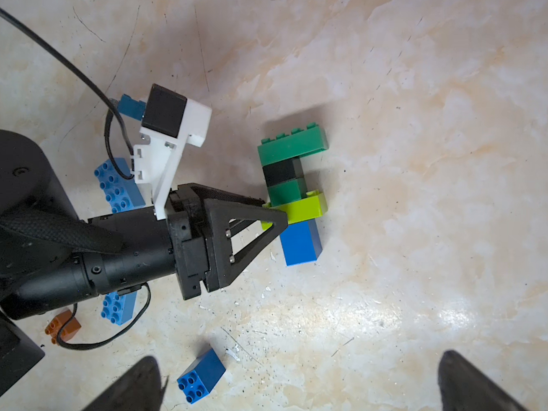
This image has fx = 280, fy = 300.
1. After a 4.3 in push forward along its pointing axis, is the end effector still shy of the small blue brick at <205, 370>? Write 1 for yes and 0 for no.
1
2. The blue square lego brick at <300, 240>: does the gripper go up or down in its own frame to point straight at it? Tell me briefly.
You'd move down.
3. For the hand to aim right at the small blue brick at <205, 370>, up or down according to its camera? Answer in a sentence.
Aiming the end effector at the small blue brick at <205, 370> requires, in the camera image, a move down.
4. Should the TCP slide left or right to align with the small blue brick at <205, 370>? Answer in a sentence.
In the photo, the small blue brick at <205, 370> is found to the left of the gripper.
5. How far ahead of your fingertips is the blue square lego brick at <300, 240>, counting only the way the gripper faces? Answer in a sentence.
To be level with the blue square lego brick at <300, 240>, the gripper must still advance 6.8 in.
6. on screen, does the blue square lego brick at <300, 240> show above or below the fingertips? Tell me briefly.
In the 2D image, the blue square lego brick at <300, 240> is above the fingertips.
